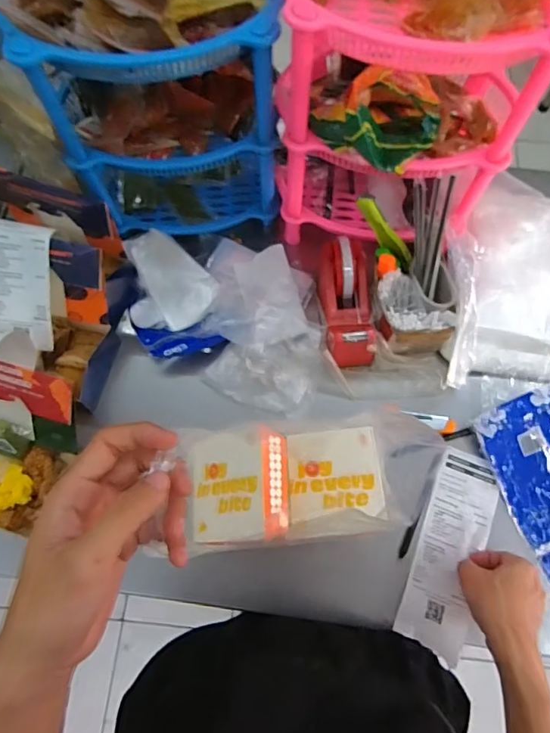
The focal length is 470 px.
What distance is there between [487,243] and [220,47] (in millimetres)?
422

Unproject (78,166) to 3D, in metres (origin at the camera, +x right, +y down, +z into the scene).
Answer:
(-0.231, -0.236, 0.552)

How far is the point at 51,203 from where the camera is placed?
0.577 meters

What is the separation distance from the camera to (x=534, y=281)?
0.634m

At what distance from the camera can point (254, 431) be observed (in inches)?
18.55

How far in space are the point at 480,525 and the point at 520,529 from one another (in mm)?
52

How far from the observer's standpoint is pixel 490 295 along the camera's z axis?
648mm

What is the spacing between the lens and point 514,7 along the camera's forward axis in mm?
432

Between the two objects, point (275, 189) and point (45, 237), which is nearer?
point (45, 237)

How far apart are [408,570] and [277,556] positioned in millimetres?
178

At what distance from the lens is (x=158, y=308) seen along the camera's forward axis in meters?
0.679

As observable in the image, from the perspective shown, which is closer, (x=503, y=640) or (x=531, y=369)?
(x=503, y=640)

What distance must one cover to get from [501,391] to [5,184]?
0.688 m

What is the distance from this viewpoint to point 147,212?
2.420 feet

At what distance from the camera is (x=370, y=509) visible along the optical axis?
0.496 metres

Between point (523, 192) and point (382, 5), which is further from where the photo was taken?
point (523, 192)

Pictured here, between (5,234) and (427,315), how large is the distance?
530mm

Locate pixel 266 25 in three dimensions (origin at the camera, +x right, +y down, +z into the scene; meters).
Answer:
(-0.008, -0.320, 0.434)

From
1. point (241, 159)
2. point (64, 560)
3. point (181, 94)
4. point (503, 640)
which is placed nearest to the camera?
point (64, 560)

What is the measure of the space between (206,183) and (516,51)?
463 millimetres

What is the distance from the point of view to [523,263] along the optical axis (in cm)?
63.7

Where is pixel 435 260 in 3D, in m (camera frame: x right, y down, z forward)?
(0.203, -0.135, 0.595)

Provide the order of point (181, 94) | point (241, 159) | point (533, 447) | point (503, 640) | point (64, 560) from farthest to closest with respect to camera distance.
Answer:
point (241, 159) → point (533, 447) → point (181, 94) → point (503, 640) → point (64, 560)
